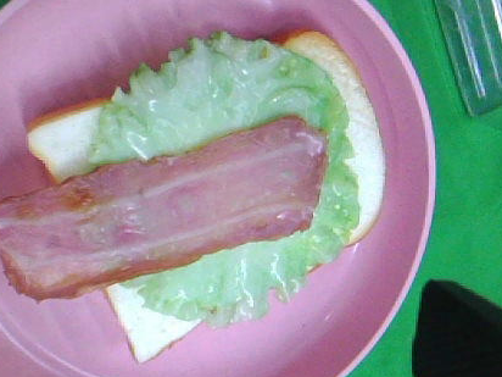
> Sliding the on-edge bacon strip straight sideways in the image until it meets the lettuce, which direction would it travel: right or left?
(A) right (B) left
A
> If the wrist camera rolled 180 degrees about its lens axis, on which side of the lettuce would the on-edge bacon strip appear, right or left?
(A) left (B) right
B
